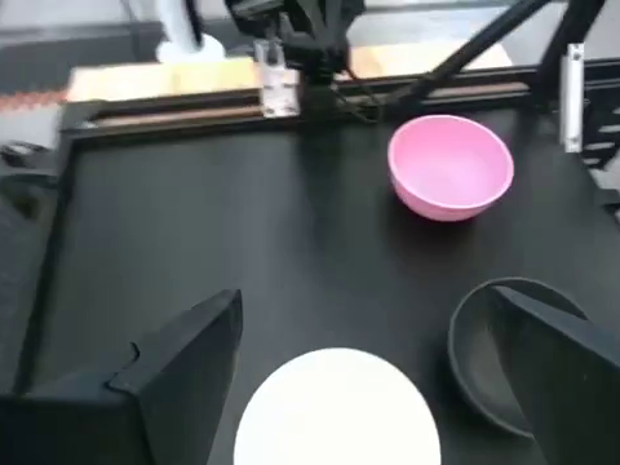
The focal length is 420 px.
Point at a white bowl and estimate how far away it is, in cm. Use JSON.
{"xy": [332, 407], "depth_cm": 32.4}
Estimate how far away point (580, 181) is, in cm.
59.1
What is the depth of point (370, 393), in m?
0.328
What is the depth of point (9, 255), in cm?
52.7
